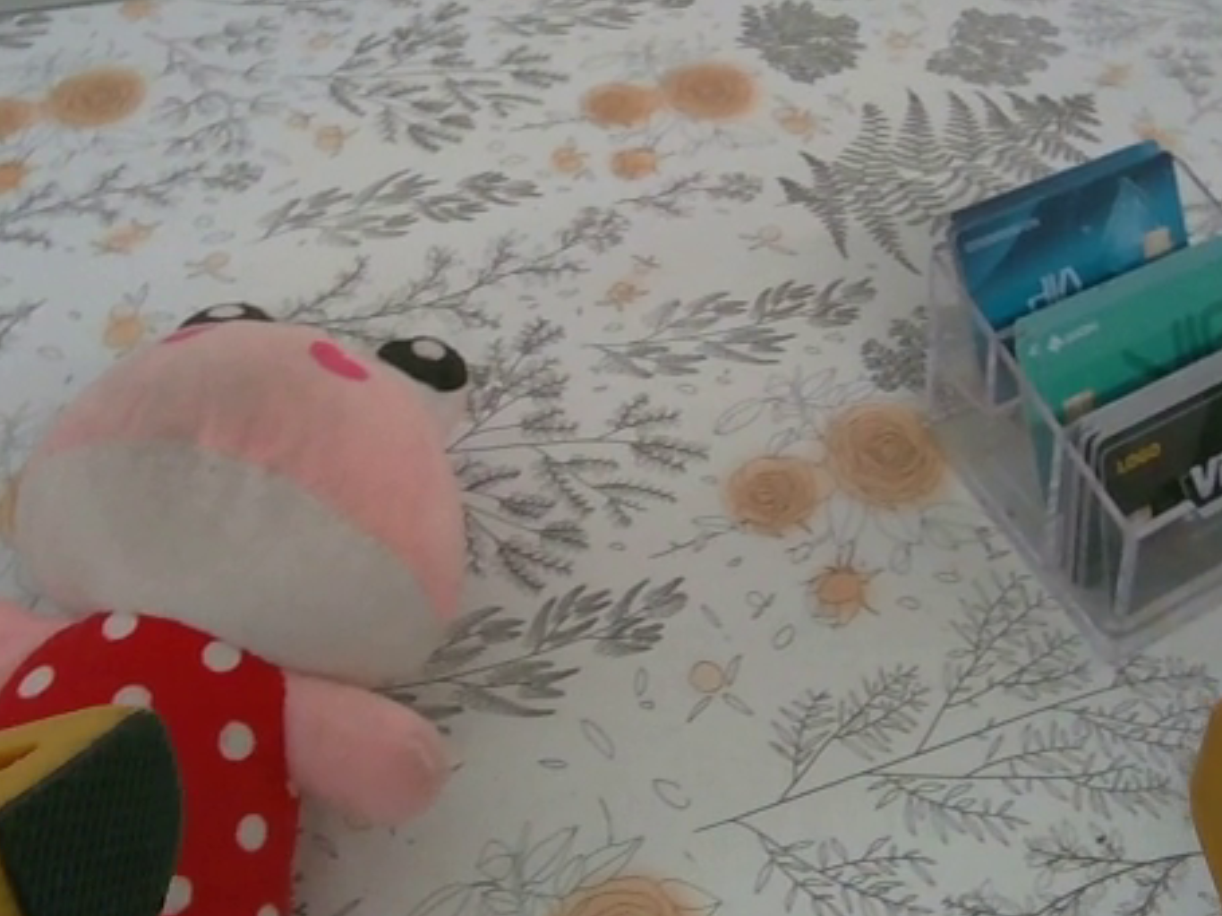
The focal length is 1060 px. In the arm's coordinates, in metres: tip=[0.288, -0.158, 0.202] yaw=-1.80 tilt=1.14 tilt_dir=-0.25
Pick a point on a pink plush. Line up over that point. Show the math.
Pink plush: at (243, 522)
Where the gripper would land: below the image
Offset right in the image ≈ -0.097 m
Offset up in the image ≈ 0.092 m
Image right, in the arm's axes = (cos(yaw), sin(yaw)) = (cos(-1.80), sin(-1.80)) = (-0.227, -0.974)
Image up, in the arm's axes = (-sin(yaw), cos(yaw)) = (0.974, -0.227)
Move = offset right × image right + offset up × image up = -0.097 × (-0.227, -0.974) + 0.092 × (0.974, -0.227) = (0.112, 0.074) m
Goal = tip + move = (0.288, -0.158) + (0.112, 0.074) = (0.400, -0.084) m
Length of the move = √(0.112² + 0.074²) = 0.134 m
Already lined up (within 0.02 m)? 0.134 ≥ 0.02, so no
